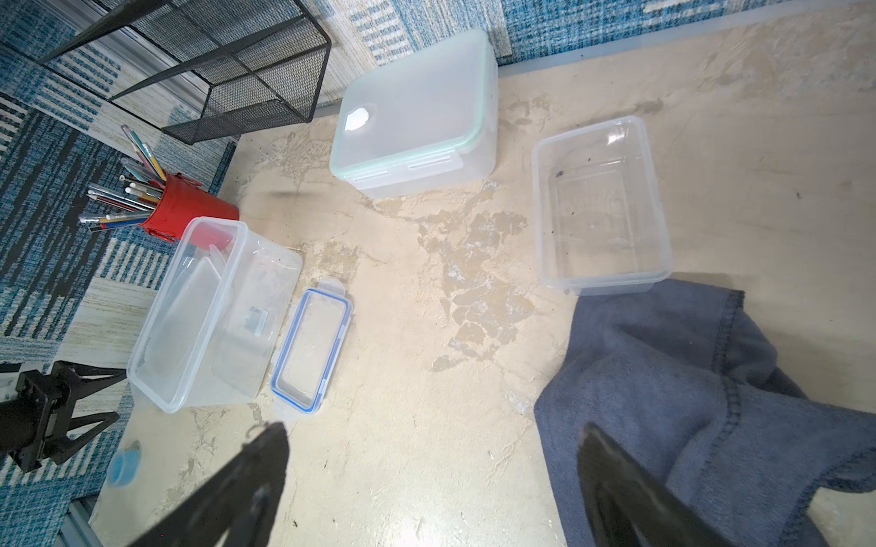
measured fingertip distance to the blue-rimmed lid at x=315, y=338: 34.5cm
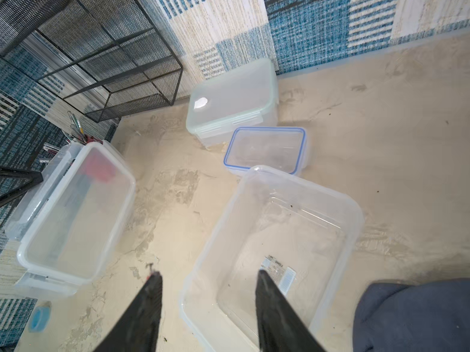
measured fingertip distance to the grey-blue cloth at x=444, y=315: 27.7cm
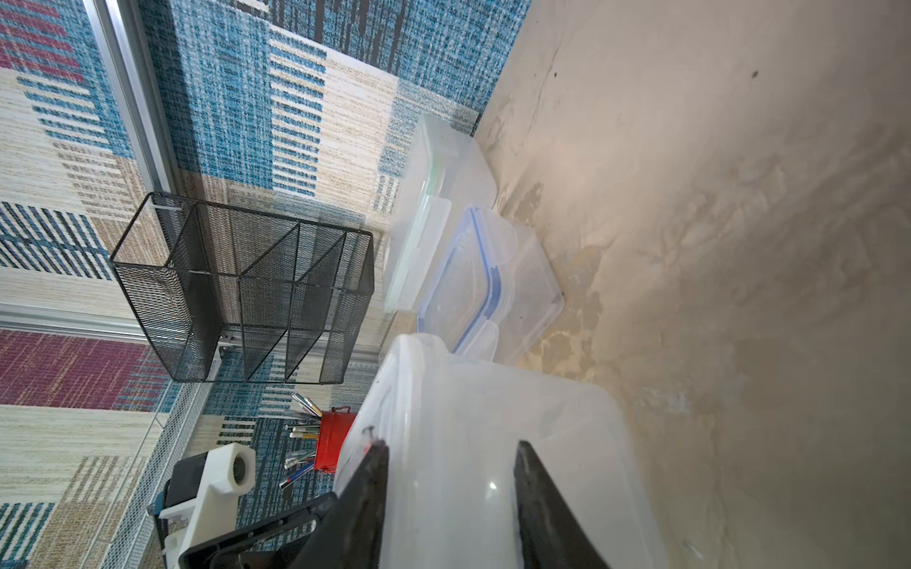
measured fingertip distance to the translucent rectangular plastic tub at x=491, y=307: 9.5cm
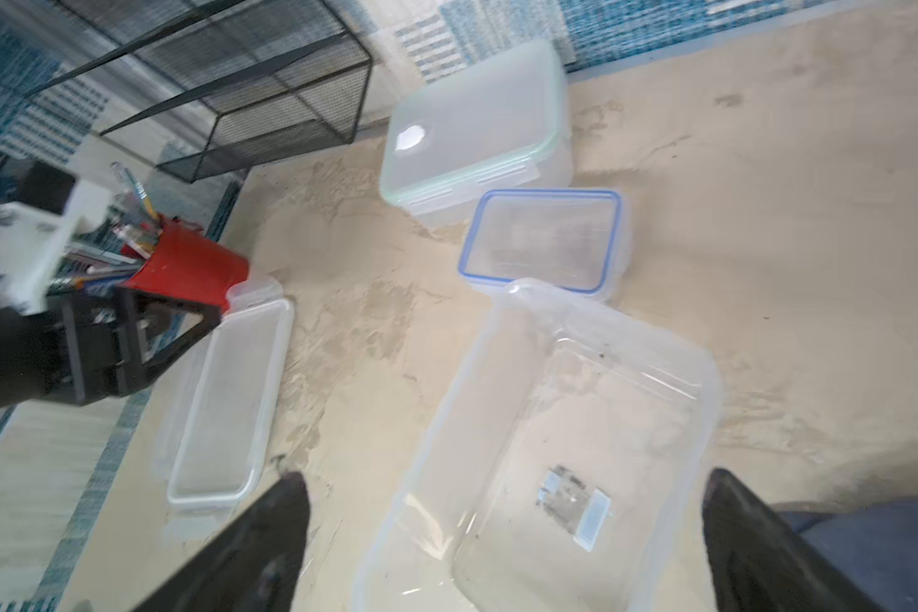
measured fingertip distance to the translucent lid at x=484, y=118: 36.4cm
